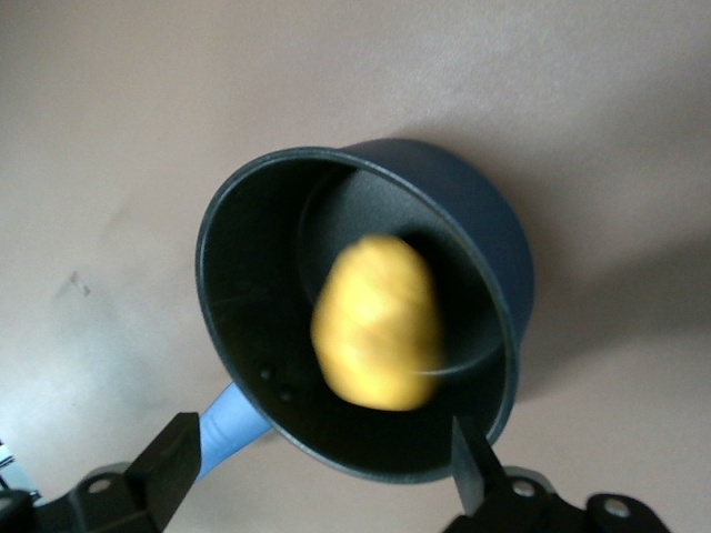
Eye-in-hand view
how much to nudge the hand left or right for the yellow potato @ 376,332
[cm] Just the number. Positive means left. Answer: -2.0
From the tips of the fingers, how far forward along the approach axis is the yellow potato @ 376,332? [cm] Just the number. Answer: 5.7
